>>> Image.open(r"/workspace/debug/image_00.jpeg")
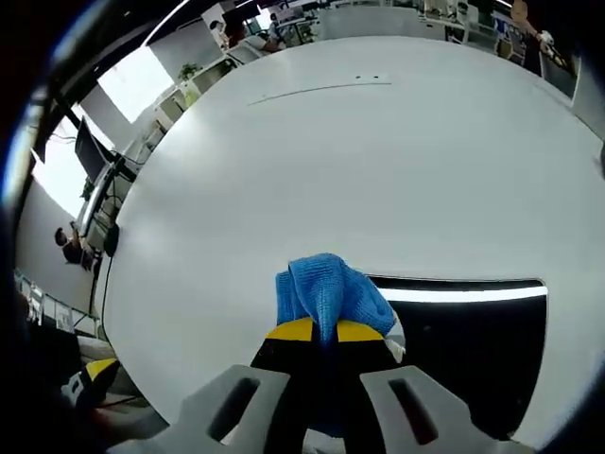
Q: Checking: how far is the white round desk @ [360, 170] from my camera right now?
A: 0.186 m
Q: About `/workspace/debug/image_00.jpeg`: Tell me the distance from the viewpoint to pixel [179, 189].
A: 0.280 m
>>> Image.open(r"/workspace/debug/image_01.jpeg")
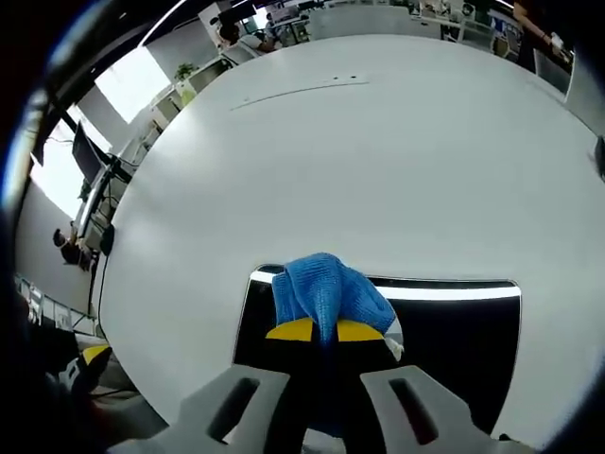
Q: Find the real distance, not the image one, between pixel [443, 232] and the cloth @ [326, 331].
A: 0.121 m
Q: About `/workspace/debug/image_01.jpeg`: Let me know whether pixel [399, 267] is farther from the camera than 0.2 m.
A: no
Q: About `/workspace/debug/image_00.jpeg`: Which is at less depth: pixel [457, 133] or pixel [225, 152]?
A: pixel [457, 133]
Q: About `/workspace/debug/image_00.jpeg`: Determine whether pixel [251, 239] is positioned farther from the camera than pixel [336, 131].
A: no
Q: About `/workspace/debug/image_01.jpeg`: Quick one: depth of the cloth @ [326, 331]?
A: 0.090 m
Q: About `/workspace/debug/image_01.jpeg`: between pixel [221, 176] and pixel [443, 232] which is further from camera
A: pixel [221, 176]
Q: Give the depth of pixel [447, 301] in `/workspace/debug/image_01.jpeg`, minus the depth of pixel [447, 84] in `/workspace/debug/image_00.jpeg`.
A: -0.117 m
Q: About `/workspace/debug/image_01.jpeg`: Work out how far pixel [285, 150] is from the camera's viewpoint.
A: 0.233 m
